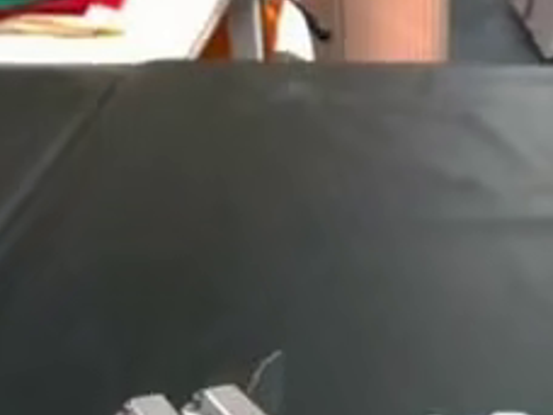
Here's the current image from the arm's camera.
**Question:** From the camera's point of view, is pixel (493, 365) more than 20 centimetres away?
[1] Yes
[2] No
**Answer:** 1

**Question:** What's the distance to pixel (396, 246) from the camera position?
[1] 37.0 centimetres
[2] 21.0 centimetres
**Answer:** 1

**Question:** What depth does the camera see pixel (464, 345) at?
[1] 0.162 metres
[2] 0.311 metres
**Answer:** 2

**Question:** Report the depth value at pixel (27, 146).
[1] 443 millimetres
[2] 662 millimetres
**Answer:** 1

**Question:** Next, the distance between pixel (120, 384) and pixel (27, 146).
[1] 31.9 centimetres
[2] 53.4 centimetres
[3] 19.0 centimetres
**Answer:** 3

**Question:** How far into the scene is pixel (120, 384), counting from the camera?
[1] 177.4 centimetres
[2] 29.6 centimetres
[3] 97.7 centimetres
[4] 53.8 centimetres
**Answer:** 2

